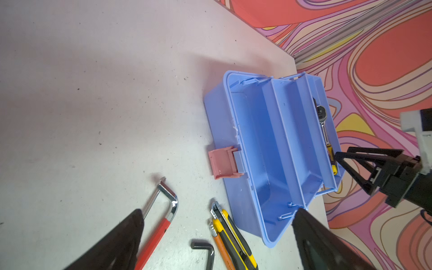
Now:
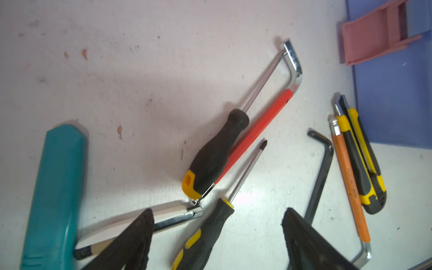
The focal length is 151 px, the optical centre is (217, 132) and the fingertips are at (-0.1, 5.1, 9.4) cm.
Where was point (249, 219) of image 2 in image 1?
out of view
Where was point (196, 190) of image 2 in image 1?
out of view
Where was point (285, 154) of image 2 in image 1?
out of view
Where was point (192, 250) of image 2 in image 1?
out of view
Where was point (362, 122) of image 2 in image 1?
[233, 217]
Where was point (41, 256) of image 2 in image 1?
out of view
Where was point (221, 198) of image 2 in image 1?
out of view
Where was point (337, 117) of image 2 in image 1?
[213, 220]
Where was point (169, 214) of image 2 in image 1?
out of view
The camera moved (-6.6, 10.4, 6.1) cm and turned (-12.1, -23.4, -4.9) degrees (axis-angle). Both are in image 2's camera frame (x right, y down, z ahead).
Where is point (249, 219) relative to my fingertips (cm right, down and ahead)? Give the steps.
Match in image 1: out of view, so can't triangulate
Estimated depth ≈ 17.1 cm
Right of the camera ≈ 3.7 cm
Down from the camera ≈ 9.2 cm
From the fingertips = (right, down, depth) - fingertips = (3.7, 9.2, 17.1) - (-0.1, 5.1, 9.4) = (3.8, 4.1, 7.7) cm
Is that point where the fingertips would close? no
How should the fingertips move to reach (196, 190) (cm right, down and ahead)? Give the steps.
Match in image 1: out of view, so can't triangulate
Estimated depth ≈ 12.6 cm
Right of the camera ≈ -1.8 cm
Down from the camera ≈ 4.5 cm
From the fingertips = (right, down, depth) - fingertips = (-1.8, 4.5, 12.6) - (-0.1, 5.1, 9.4) = (-1.7, -0.6, 3.2) cm
Is that point where the fingertips would close? no
